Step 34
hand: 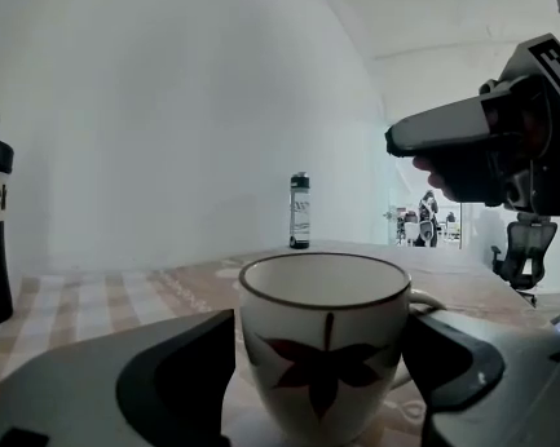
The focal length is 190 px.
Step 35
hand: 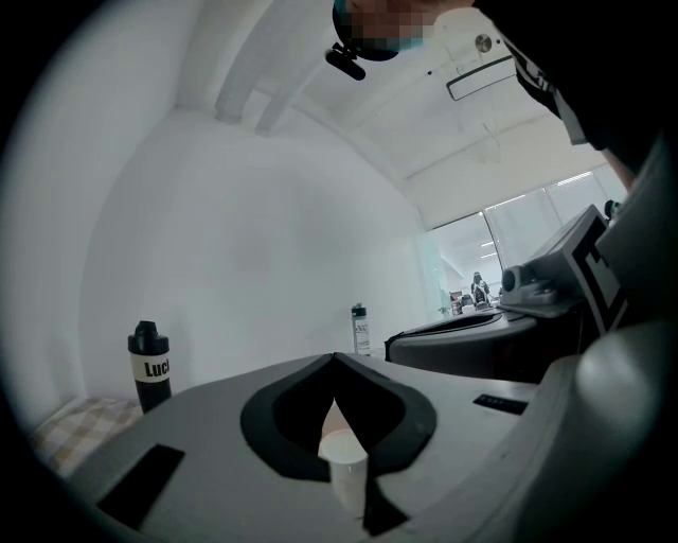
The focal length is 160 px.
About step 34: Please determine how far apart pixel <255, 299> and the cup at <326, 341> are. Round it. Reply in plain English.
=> roughly 3cm
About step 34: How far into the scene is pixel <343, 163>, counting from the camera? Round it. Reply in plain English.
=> It's about 105cm away.
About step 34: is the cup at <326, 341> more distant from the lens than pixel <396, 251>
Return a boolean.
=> False
